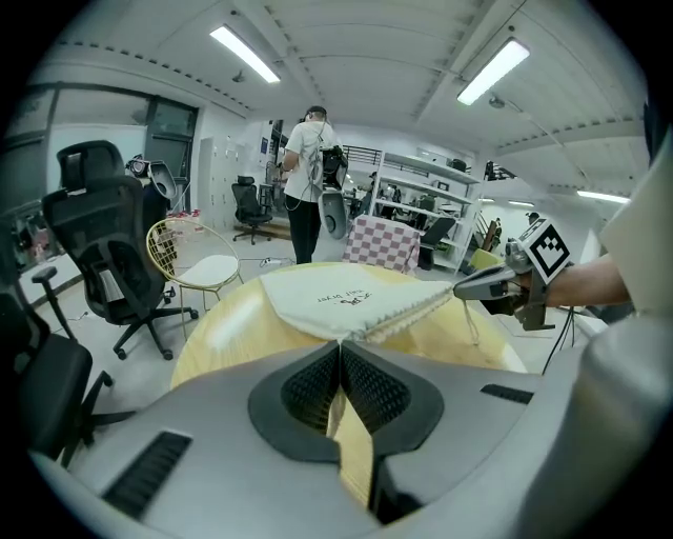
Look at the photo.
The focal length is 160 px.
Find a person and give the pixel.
307,184
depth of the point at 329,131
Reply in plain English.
Around 1.14 m.
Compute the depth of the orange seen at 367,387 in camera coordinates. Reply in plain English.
I can't tell, because I don't see any orange.
